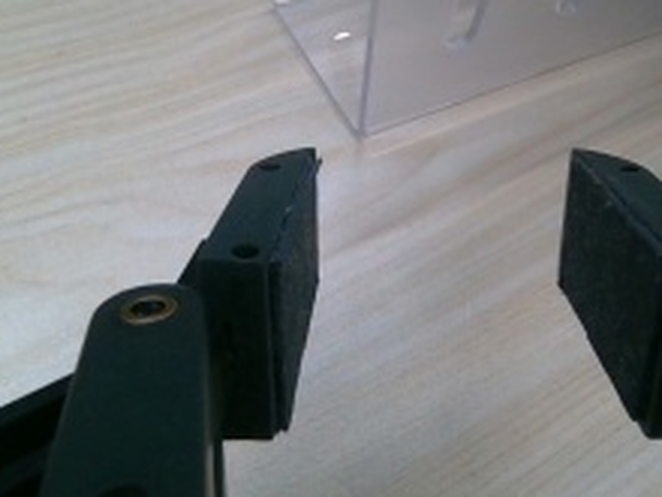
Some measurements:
Q: The point at column 263, row 206 is how far from the point at column 25, row 468 in mm? Roughly is fine. Return JSON.
A: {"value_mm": 42}
Q: Tell me the distance between the camera and the point at column 488, row 245. [mm] Roughly is fine. Return JSON.
A: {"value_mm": 174}
Q: Next, the distance between the point at column 404, row 170 and the point at column 157, row 254. [mm] Roughly is fine. Return JSON.
A: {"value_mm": 70}
Q: What is the distance between the point at column 561, row 326 and the point at column 488, row 245, measured point to point in mm? Roughly is fine. Return JSON.
A: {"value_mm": 28}
Q: Need depth of the point at column 404, row 170 from the camera. [mm] Roughly is fine. Return JSON.
A: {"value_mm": 186}
Q: Guess how far the point at column 341, row 49 is from the lens. [mm] Roughly is fine. Return JSON.
A: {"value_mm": 208}
Q: Camera distance of the point at column 25, row 468 in mm? Roughly is fine. Return JSON.
A: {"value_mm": 71}
Q: Estimate the camera's range to the point at column 561, row 326. [mm] Roughly is fine. Return JSON.
A: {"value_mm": 162}
